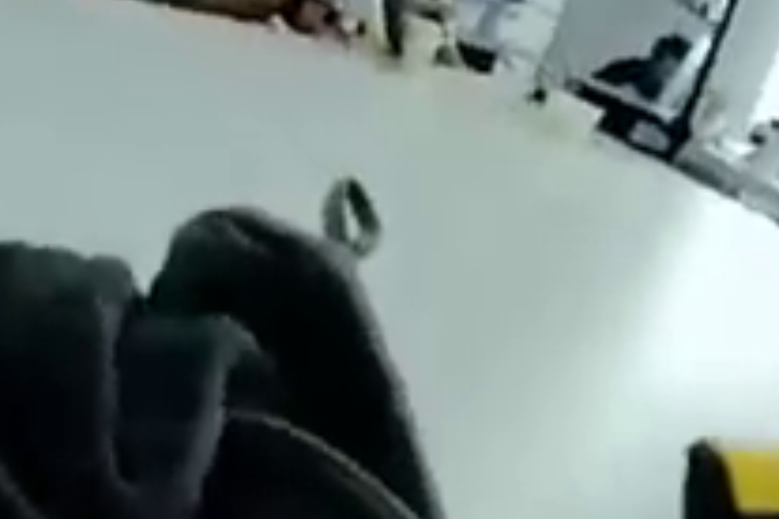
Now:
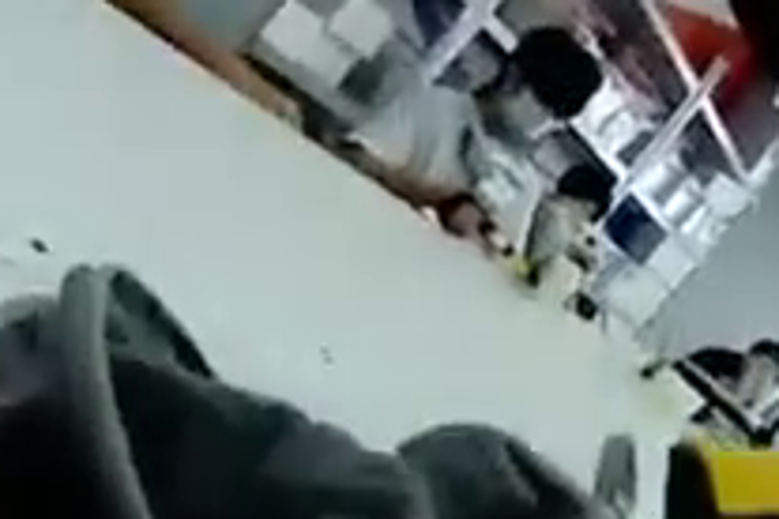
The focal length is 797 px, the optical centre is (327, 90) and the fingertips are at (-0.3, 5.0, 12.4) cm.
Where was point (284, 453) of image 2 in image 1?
[10, 280]
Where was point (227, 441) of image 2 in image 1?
out of view
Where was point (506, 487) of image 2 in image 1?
[239, 249]
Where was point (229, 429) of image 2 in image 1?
out of view
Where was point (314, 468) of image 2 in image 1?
[35, 284]
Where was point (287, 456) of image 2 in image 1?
[14, 282]
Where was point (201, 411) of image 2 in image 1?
out of view
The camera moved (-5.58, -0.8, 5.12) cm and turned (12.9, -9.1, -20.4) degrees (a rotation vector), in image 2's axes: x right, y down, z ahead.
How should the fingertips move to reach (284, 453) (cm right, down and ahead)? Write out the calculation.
Match in image 1: (10, 280)
Lens distortion: too large to triangulate
Depth ≈ 13.6 cm
Right of the camera ≈ -0.8 cm
Down from the camera ≈ 6.7 cm
Offset = (right, down, depth) - fingertips = (-0.8, 6.7, 13.6) - (-0.3, 5.0, 12.4) = (-0.5, 1.7, 1.2) cm
Between the fingers? maybe
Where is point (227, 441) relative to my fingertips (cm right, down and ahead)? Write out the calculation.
Match in image 1: out of view, so can't triangulate
Depth ≈ 13.4 cm
Right of the camera ≈ -1.8 cm
Down from the camera ≈ 6.4 cm
Offset = (right, down, depth) - fingertips = (-1.8, 6.4, 13.4) - (-0.3, 5.0, 12.4) = (-1.5, 1.4, 1.0) cm
Between the fingers? maybe
